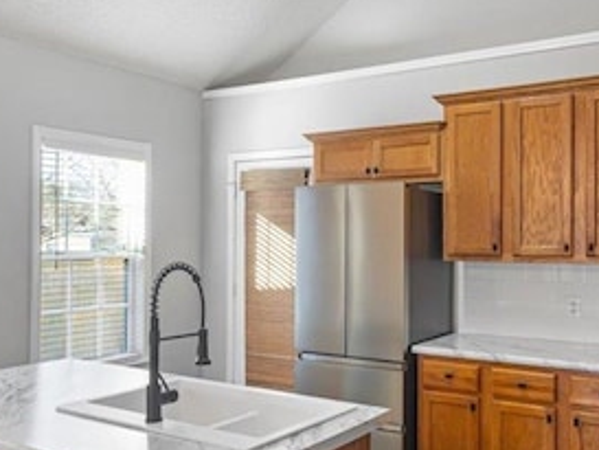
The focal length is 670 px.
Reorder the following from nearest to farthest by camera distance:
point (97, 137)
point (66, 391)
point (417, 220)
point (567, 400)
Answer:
point (66, 391)
point (567, 400)
point (417, 220)
point (97, 137)

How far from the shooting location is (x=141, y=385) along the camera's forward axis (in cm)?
258

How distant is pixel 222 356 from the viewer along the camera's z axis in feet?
17.1

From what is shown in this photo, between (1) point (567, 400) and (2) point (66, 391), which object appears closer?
(2) point (66, 391)

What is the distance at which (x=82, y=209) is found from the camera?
4519 mm

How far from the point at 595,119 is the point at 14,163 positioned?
3267 mm

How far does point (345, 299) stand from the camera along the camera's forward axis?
382 cm

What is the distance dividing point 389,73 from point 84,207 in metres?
2.20

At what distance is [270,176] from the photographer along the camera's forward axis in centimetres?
503

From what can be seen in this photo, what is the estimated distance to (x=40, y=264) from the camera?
422cm

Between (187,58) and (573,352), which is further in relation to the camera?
(187,58)

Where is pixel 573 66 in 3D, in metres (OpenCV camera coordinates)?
(1.60, -0.92, 3.79)

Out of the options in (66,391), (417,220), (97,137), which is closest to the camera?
(66,391)

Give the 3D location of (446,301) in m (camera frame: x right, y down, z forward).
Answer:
(0.90, 0.47, 4.01)

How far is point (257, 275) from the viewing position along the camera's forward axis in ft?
16.7

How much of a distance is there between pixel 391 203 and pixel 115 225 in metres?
2.07

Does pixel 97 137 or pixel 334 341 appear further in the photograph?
pixel 97 137

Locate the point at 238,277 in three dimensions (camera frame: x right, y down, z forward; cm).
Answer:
(-45, 41, 517)

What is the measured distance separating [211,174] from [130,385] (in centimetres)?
291

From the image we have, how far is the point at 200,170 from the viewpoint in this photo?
5.36 meters

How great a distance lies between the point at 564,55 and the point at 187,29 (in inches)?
94.4

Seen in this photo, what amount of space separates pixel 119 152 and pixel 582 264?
122 inches

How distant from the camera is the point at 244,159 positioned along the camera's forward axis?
514cm
